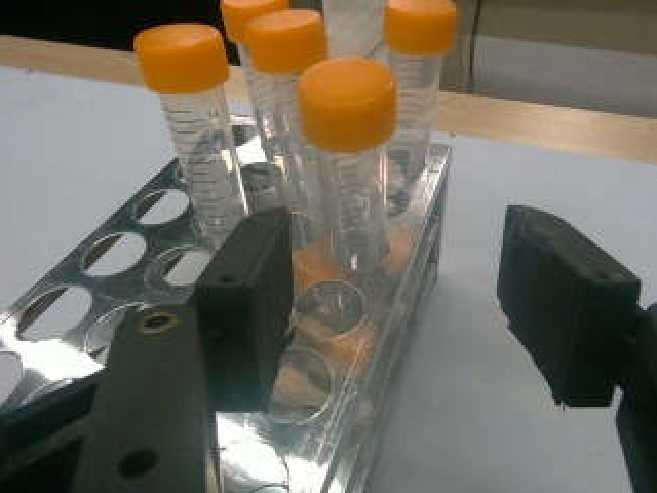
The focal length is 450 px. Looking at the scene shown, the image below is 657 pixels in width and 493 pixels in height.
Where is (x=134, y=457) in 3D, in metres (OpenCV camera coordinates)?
(-0.021, 0.023, 0.051)

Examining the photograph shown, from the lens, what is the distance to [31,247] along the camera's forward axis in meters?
0.262

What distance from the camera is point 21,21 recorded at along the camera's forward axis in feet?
4.089

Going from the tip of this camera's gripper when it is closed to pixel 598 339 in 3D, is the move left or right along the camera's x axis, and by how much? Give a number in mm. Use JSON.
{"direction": "right", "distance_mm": 28}

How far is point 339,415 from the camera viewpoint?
10.1 centimetres

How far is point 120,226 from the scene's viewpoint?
152 millimetres

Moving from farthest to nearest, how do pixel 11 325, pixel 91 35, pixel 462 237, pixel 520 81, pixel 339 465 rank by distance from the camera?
pixel 520 81 > pixel 91 35 > pixel 462 237 > pixel 11 325 > pixel 339 465

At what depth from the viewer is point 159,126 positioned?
1.144 feet

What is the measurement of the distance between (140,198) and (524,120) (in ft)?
0.994

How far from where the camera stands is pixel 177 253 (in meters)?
0.141

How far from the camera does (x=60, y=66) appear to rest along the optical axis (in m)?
0.498

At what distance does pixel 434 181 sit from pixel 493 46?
2.261 meters

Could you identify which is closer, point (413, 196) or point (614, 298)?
point (614, 298)

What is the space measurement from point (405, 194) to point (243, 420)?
0.299 ft

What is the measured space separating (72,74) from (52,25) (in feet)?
3.537

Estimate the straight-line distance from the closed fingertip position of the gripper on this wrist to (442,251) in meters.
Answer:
0.129

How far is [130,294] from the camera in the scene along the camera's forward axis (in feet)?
0.429

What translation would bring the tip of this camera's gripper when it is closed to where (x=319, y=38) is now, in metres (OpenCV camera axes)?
(-0.020, -0.061, 0.007)

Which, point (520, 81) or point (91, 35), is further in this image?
point (520, 81)

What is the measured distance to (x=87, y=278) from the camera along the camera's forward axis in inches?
5.36

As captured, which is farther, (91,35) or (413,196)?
(91,35)

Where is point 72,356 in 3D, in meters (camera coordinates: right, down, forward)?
(-0.064, 0.028, 0.117)

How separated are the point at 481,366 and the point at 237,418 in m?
0.126

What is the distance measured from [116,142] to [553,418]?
32.6cm

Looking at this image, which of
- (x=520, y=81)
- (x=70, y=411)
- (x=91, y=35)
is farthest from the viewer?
(x=520, y=81)

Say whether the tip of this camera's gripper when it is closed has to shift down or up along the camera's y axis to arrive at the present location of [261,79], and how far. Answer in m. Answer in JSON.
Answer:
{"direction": "up", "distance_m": 0.053}

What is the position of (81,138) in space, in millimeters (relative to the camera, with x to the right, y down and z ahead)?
(-182, -80, 344)
